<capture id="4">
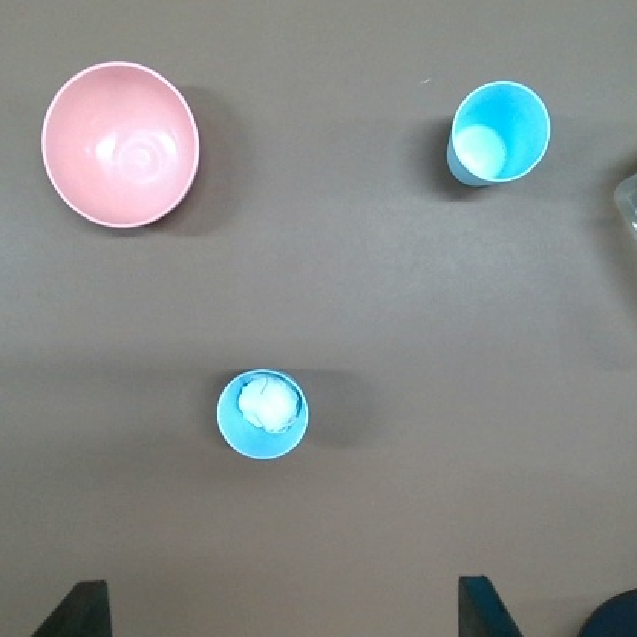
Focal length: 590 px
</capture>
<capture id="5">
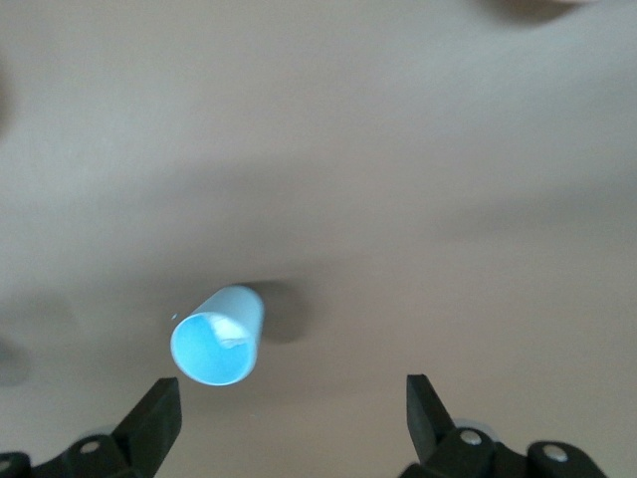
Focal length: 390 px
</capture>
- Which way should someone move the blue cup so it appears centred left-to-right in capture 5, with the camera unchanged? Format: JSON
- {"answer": "right"}
